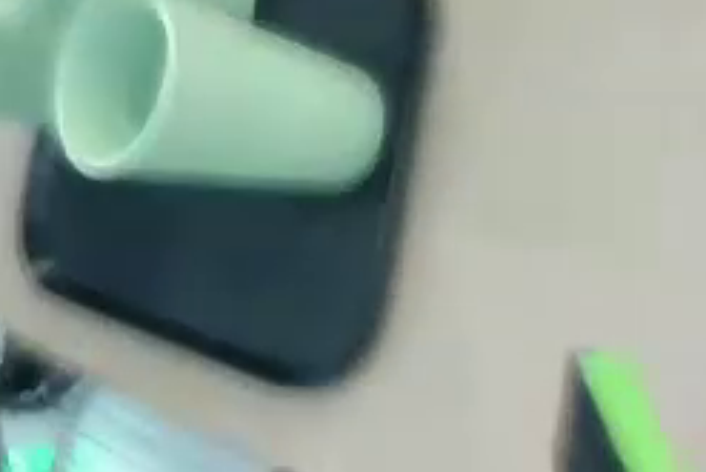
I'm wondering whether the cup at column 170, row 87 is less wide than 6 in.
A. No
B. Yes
B
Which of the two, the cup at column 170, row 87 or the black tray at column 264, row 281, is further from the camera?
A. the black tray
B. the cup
A
